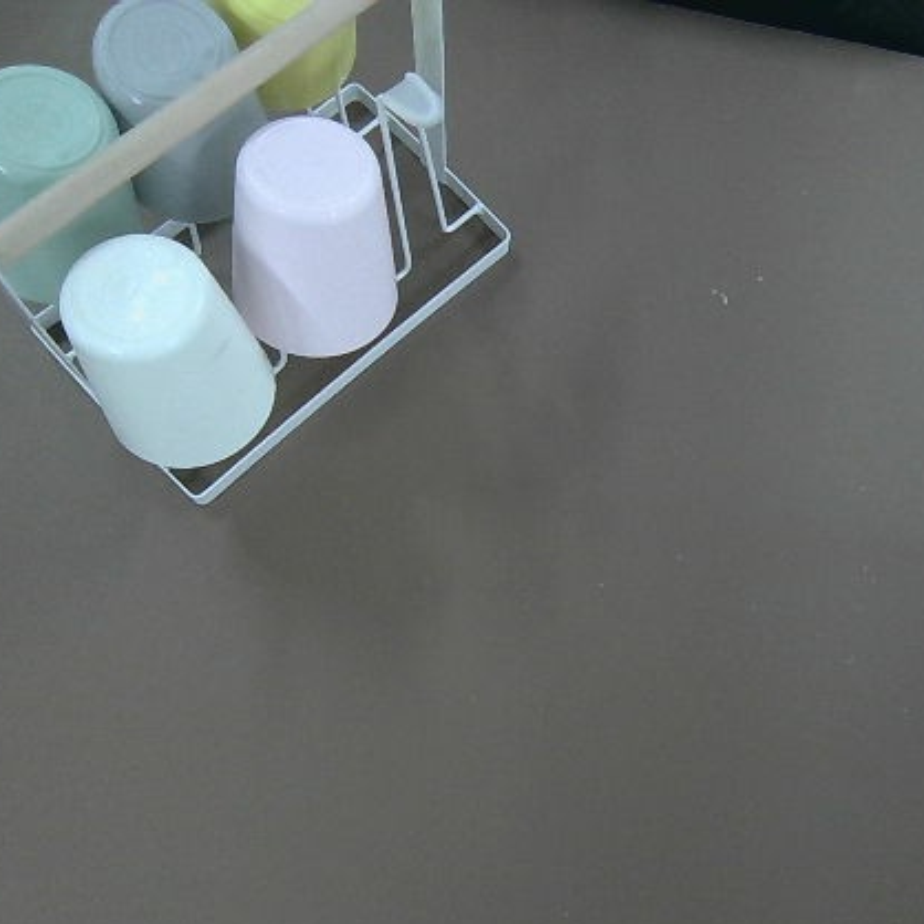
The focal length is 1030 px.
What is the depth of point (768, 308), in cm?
60.8
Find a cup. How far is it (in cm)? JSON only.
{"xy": [177, 374], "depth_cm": 40.8}
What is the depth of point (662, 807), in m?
0.533
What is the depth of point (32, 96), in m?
0.412
